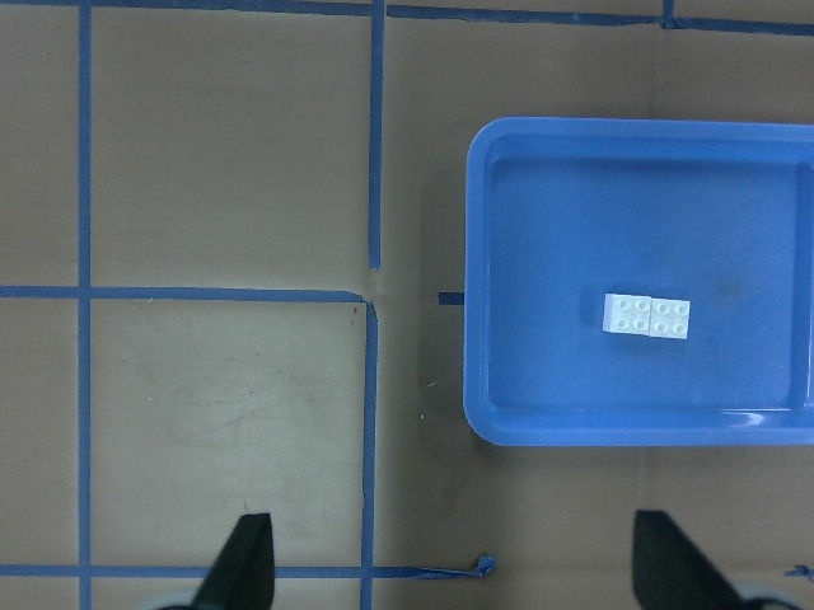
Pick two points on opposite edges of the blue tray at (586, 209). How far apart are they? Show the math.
Physical span ≈ 25.7 cm
Edge pixels: (639, 121), (639, 445)
Span in the image = 445 - 121 = 324 px
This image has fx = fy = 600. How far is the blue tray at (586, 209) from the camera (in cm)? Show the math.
Depth = focal length × physical span / span in the image = 600 × 25.7 / 324 = 47.6 cm
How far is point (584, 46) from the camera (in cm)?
47.9
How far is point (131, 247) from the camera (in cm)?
48.5
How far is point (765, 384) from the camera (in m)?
0.52
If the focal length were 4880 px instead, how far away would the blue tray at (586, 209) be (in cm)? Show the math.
Depth = focal length × physical span / span in the image = 4880 × 25.7 / 324 = 387.1 cm
